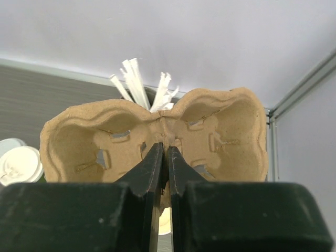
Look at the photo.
Let me know the depth of the point at (x=55, y=62). (in millimetres)
651 mm
How far does the point at (x=205, y=117) lie from the point of view of this shot? (in millimetres)
190 mm
Determine the distance from the point at (x=238, y=13) to the brown pulp cup carrier seen at (x=220, y=141). (in millimetres)
334 mm
Camera-wise, the brown pulp cup carrier seen at (x=220, y=141) or the point at (x=245, y=29), which is closer?
The brown pulp cup carrier seen at (x=220, y=141)
Which has more distance from the camera: the point at (x=304, y=86) or the point at (x=99, y=135)?
The point at (x=304, y=86)
